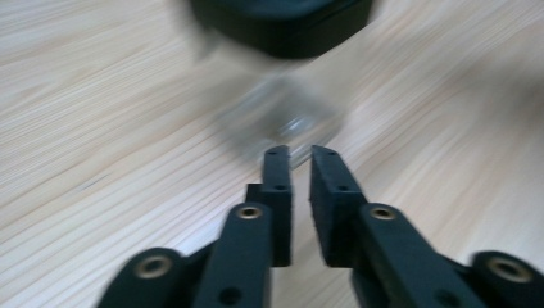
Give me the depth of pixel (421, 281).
Around 0.05 metres.
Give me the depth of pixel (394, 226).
Around 0.07 metres.
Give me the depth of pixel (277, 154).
Around 0.11 metres.
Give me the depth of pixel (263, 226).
Around 0.07 metres.
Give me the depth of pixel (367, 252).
Around 0.07 metres.
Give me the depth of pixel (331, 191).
Around 0.08 metres.
